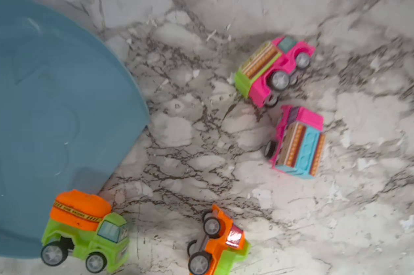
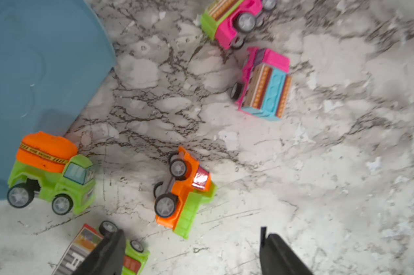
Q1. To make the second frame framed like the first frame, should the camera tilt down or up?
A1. up

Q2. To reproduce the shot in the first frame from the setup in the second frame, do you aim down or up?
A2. up

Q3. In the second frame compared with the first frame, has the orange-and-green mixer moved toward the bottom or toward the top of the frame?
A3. toward the top

